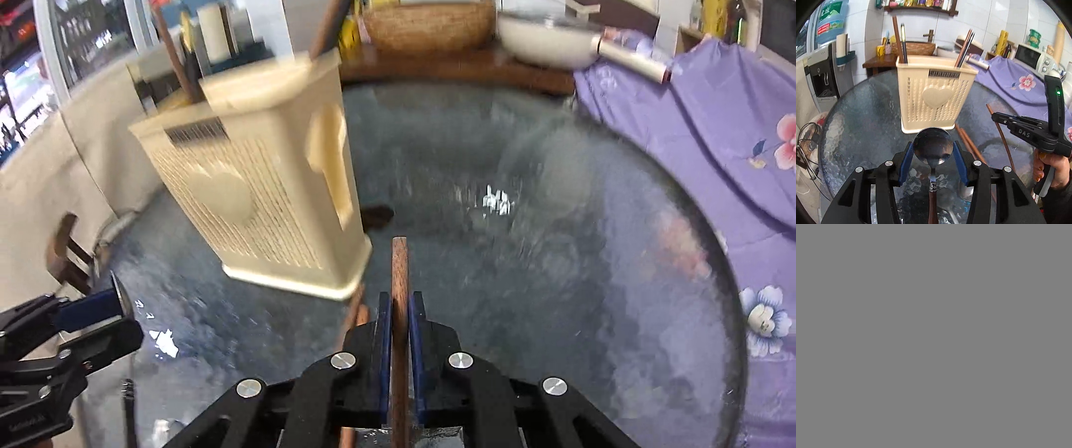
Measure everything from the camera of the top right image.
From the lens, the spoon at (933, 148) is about 12 cm away.
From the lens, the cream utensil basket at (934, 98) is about 19 cm away.
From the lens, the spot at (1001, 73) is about 77 cm away.
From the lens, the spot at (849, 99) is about 30 cm away.
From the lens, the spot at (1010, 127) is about 13 cm away.
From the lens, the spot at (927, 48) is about 70 cm away.
